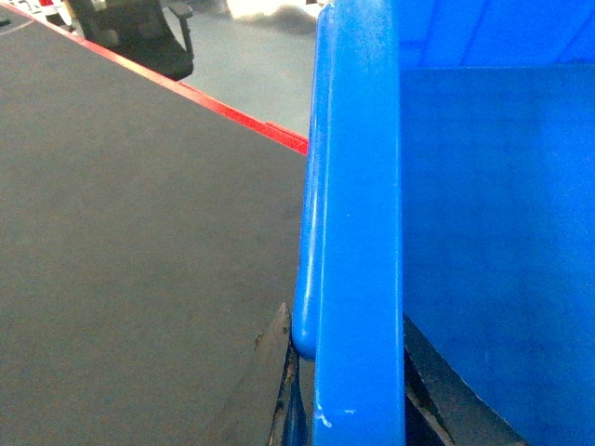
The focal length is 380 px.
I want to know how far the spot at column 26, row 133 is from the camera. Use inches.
28.3 inches
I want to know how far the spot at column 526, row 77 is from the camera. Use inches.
10.1 inches
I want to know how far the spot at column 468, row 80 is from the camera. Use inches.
10.2 inches
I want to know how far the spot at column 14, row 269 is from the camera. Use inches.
18.7 inches
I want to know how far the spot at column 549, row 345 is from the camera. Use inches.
8.2 inches
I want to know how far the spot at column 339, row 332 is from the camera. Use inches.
2.6 inches
